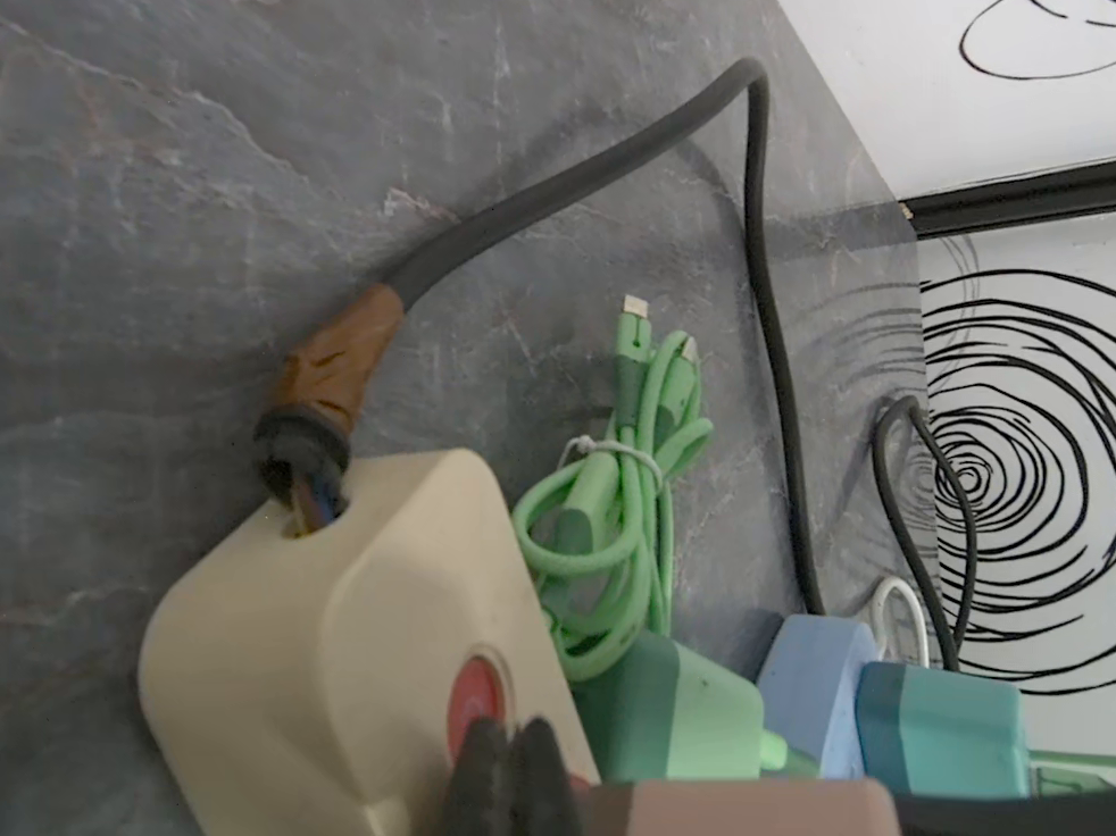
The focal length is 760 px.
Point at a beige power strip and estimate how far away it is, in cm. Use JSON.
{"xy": [330, 649], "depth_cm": 8.4}
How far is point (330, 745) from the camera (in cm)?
8.3
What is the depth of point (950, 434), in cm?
65.0
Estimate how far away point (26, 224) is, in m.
0.09
